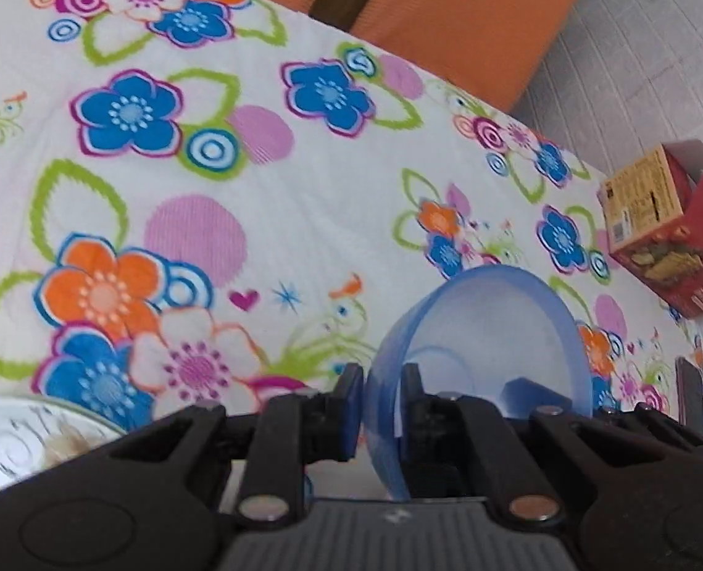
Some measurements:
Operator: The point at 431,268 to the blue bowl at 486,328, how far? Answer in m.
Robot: approximately 0.160 metres
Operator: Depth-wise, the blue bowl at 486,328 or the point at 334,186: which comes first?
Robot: the blue bowl at 486,328
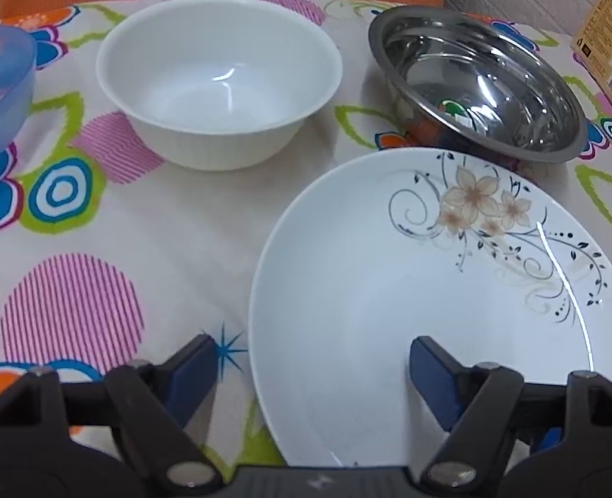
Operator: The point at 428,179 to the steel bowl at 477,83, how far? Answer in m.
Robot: approximately 0.106 metres
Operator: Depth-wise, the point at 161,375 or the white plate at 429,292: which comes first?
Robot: the point at 161,375
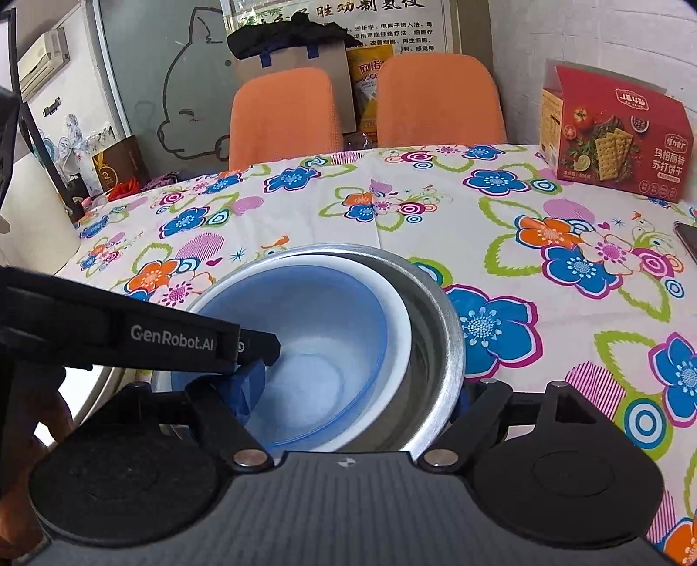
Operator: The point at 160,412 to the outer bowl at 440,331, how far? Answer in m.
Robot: approximately 0.101 metres
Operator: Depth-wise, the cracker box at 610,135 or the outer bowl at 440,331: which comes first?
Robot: the outer bowl
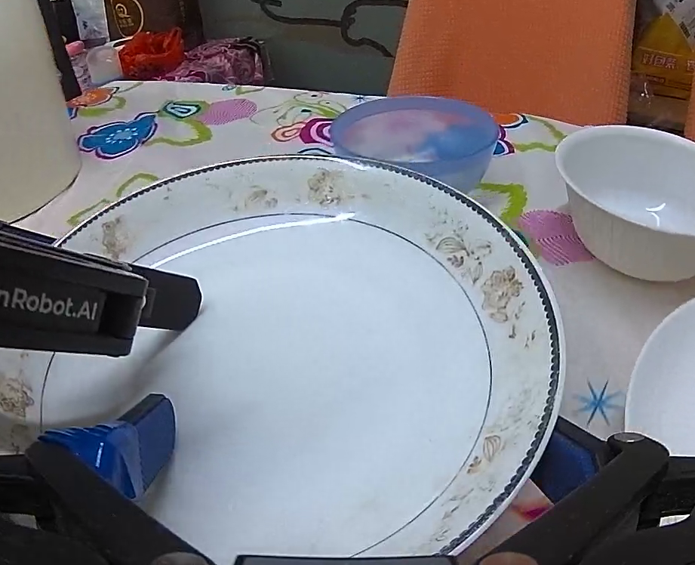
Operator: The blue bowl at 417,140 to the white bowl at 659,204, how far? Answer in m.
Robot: approximately 0.157 metres
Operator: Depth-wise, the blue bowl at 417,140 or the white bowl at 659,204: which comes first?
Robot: the white bowl
